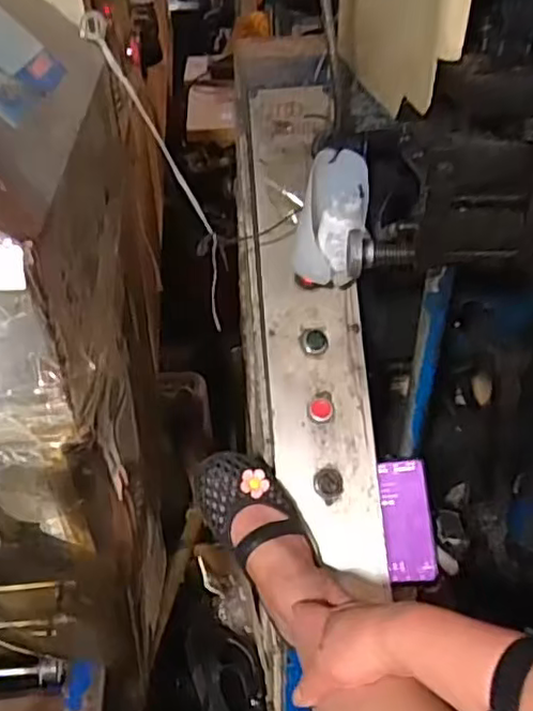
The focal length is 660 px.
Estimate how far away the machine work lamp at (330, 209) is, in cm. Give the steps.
Edges: (343, 147), (324, 287)
Physical span ≈ 17.2 cm
Apparent span = √((343 − 324)² + (287 − 147)²) = 141 px
Distance = focal length × physical span ÷ apparent span = 660 × 17.2 ÷ 141 = 80.5 cm
